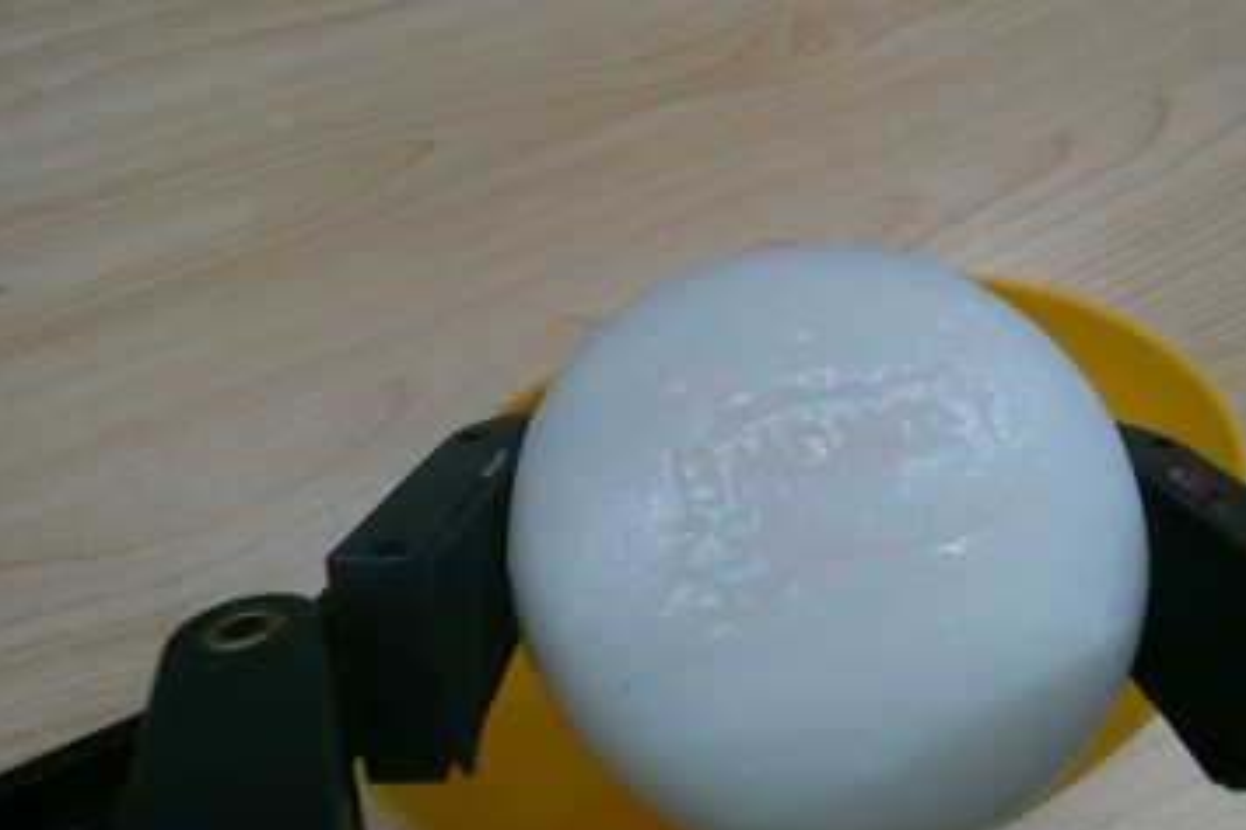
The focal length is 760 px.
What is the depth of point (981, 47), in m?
0.210
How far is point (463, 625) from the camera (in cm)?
7.3
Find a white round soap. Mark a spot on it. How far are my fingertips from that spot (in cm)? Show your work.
Where the fingertips would meet: at (793, 471), depth ≈ 11.4 cm
White round soap: at (827, 527), depth ≈ 7.2 cm
Ahead = object depth − fingertip depth = 7.2 − 11.4 = -4.2 cm
Right of the fingertips ≈ 0.0 cm
Down from the fingertips ≈ 0.3 cm
Total distance = √(ahead² + right² + down²) = √((-4.2)² + 0.0² + 0.3²) = 4.2 cm
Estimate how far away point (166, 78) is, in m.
0.191
